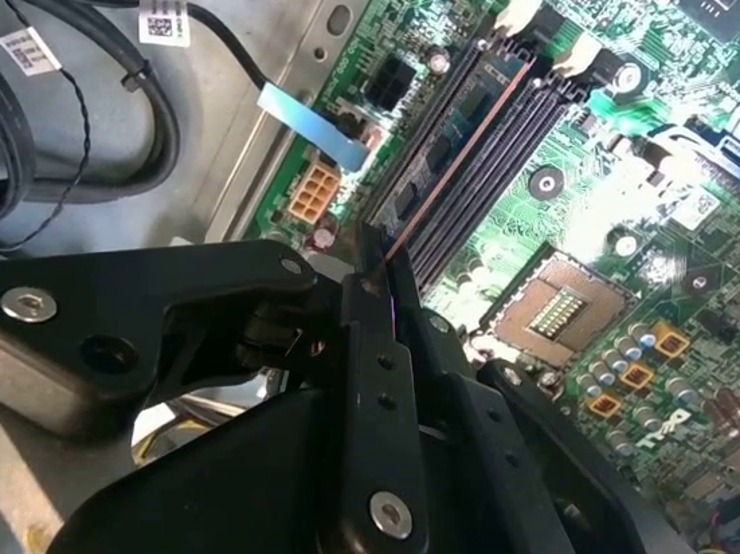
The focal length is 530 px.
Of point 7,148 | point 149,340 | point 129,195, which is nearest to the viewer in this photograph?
point 149,340

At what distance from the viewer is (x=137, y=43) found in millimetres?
165

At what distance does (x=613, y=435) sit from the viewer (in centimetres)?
23.7

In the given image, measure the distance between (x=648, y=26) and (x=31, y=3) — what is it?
175mm

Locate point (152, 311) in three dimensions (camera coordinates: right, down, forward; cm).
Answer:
(-3.3, 0.5, 8.0)

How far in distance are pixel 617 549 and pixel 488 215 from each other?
121 mm

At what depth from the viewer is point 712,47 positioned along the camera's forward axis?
16.0cm

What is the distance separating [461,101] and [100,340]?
0.127 meters

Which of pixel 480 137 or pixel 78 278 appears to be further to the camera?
pixel 480 137

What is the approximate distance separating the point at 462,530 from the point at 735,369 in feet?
0.666

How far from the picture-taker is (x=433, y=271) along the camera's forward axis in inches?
7.47

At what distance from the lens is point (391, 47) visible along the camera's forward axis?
0.517 ft

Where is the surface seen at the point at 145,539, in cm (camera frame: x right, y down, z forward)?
(-2.4, 2.8, 5.5)

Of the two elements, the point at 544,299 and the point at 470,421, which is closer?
the point at 470,421

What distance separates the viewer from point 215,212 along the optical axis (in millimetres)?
195

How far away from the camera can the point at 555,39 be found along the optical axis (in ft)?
0.472

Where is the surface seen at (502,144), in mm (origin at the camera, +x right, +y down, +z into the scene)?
(42, -42, 168)

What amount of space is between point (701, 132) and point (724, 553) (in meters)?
0.161

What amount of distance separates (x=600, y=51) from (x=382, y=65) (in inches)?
2.39

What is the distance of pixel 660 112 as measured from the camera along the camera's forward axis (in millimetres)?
169

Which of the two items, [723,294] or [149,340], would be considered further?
[723,294]

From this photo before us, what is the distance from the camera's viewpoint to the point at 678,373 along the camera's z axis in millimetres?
222

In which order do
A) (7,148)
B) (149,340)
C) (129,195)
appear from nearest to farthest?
(149,340), (7,148), (129,195)
